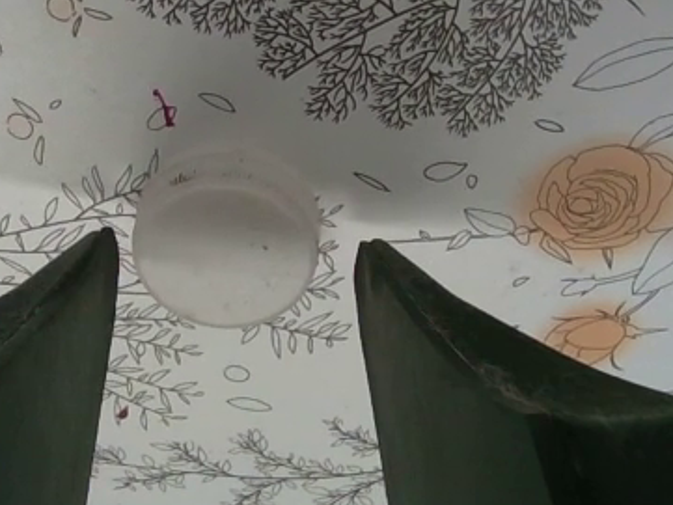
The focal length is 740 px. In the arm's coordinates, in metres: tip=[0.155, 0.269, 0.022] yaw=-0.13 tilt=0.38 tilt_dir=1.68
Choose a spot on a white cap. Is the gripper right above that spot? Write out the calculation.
White cap: at (226, 237)
Going straight down, the gripper lands at: (236, 245)
Gap right in the picture ≈ -0.001 m
Gap up in the picture ≈ 0.003 m
Picture right, in the arm's axes = (cos(yaw), sin(yaw)) = (cos(-0.13), sin(-0.13)) = (0.992, -0.130)
Picture up, in the arm's axes = (-sin(yaw), cos(yaw)) = (0.130, 0.992)
Move = gap right × picture right + gap up × picture up = -0.001 × (0.992, -0.130) + 0.003 × (0.130, 0.992) = (-0.001, 0.003) m
Target = tip + move = (0.155, 0.269) + (-0.001, 0.003) = (0.154, 0.272) m
Length of the move = √((-0.001)² + 0.003²) = 0.003 m
Lined up (within 0.02 m)? 0.003 < 0.02, so yes
